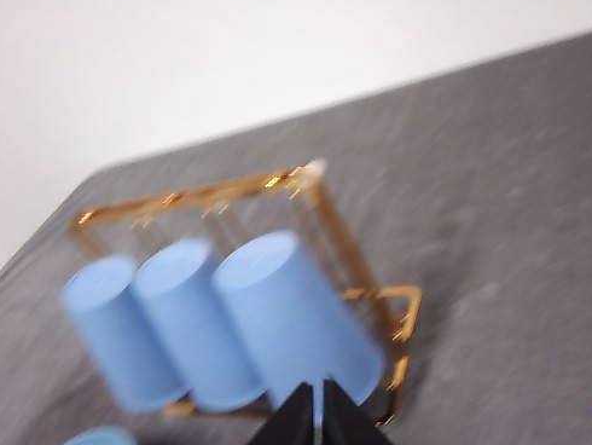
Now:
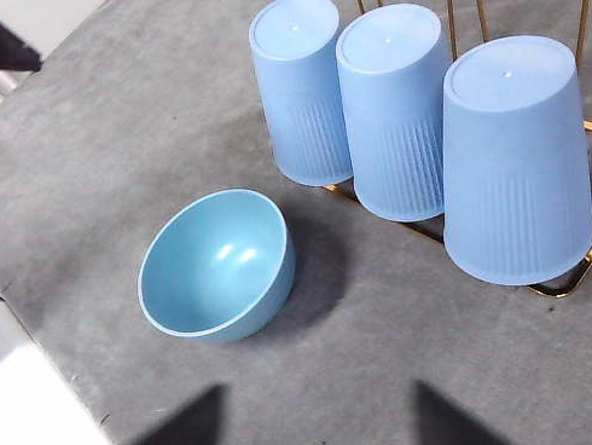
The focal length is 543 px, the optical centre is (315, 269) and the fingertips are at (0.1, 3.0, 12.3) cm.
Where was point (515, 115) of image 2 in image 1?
[269, 281]
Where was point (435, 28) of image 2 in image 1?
[206, 248]
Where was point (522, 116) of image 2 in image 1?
[274, 280]
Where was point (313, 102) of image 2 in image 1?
[131, 332]
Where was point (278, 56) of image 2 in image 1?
[90, 305]
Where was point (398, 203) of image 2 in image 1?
[231, 391]
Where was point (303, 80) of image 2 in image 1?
[117, 317]
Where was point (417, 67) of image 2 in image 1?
[199, 275]
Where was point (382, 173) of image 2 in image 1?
[209, 369]
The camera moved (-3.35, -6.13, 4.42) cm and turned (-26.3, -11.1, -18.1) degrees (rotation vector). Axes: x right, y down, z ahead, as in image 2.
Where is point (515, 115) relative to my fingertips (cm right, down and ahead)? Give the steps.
Same point in image 1: (269, 281)
Lens distortion: small
Corrected for the turn = (269, 281) rotated by (26.3, 11.1, 18.1) degrees = (417, 19)
Shift in x = 417 - 515 = -98 px
Pixels from centre = 417 - 315 = 102 px
Depth = (focal length * move right - pixels from centre * move ahead) / shift = (543 * (-3.35) - 102 * 4.42) / (-98) = (-1819.05 - 450.84) / (-98) = -2269.89 / (-98) = 23.2 cm
Right of the camera = (x - centre x) * depth / focal length = (515 - 315) * 23.2 / 543 = 8.5 cm
Down from the camera = (y - centre y) * depth / focal length = (115 - 269) * 23.2 / 543 = -6.6 cm
From the fingertips = (right, down, depth) - fingertips = (8.5, -6.6, 23.2) - (0.1, 3.0, 12.3) = (8.4, -9.6, 10.9) cm
Between the fingers? no
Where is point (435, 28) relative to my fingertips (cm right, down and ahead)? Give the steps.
Same point in image 1: (206, 248)
Lens distortion: small
Corrected for the turn = (206, 248) rotated by (26.3, 11.1, 18.1) degrees = (361, -41)
Shift in x = 361 - 435 = -74 px
Pixels from centre = 361 - 315 = 46 px
Depth = (focal length * move right - pixels from centre * move ahead) / shift = (543 * (-3.35) - 46 * 4.42) / (-74) = (-1819.05 - 203.32) / (-74) = -2022.37 / (-74) = 27.3 cm
Right of the camera = (x - centre x) * depth / focal length = (435 - 315) * 27.3 / 543 = 6.0 cm
Down from the camera = (y - centre y) * depth / focal length = (28 - 269) * 27.3 / 543 = -12.1 cm
From the fingertips = (right, down, depth) - fingertips = (6.0, -12.1, 27.3) - (0.1, 3.0, 12.3) = (5.9, -15.1, 15.0) cm
Between the fingers? no
